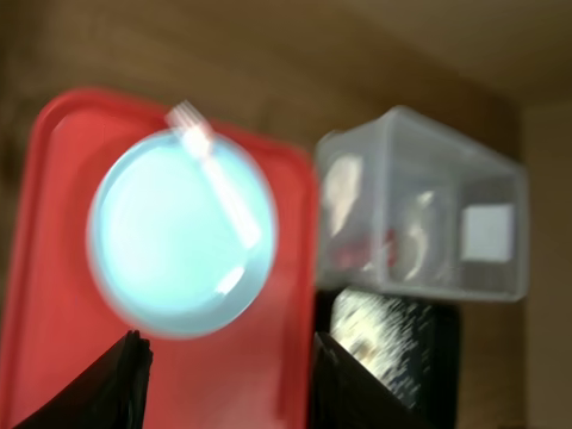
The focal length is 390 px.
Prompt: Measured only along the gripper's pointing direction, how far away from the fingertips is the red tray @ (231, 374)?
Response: 0.206 m forward.

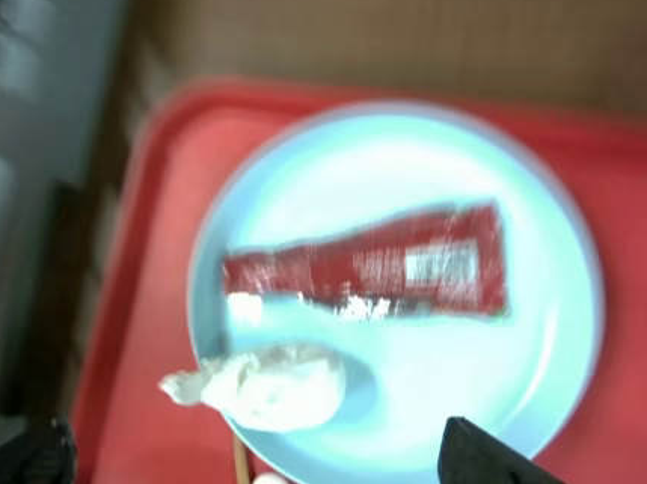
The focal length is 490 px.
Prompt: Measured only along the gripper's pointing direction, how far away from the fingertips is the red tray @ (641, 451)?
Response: 0.083 m forward.

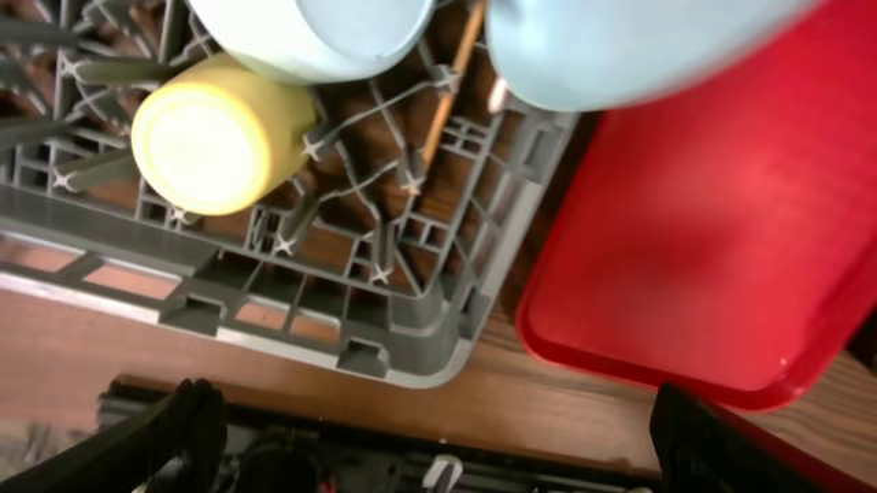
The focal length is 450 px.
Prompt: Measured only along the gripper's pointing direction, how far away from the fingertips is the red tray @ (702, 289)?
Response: 0.247 m forward.

